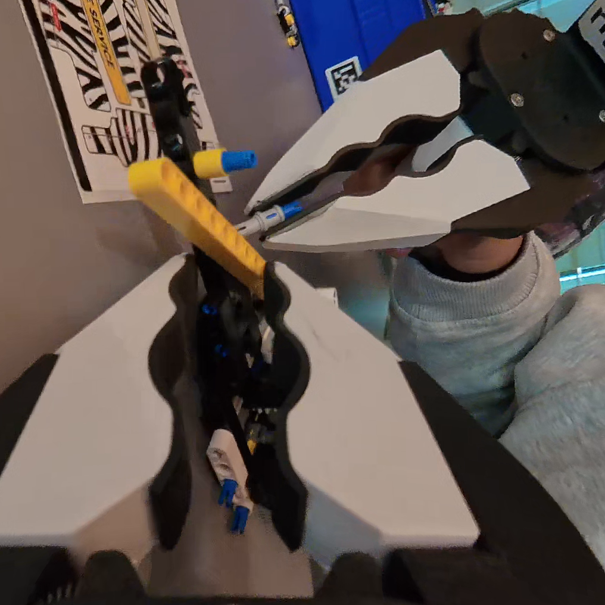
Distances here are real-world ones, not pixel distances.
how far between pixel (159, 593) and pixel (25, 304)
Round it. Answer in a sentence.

A string stretched from pixel (159, 593) to pixel (25, 304) would measure 0.09 meters.

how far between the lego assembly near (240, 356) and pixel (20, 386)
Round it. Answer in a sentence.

A string stretched from the lego assembly near (240, 356) to pixel (20, 386) would measure 0.08 meters.

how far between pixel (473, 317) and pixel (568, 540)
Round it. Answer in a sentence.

A string stretched from pixel (473, 317) to pixel (568, 540) would measure 0.28 meters.

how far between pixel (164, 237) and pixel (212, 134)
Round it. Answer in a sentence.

A string stretched from pixel (164, 237) to pixel (212, 134) would measure 0.08 meters.

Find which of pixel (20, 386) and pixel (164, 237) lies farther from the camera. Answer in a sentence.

Between pixel (20, 386) and pixel (164, 237), the one lying at greater depth is pixel (164, 237).

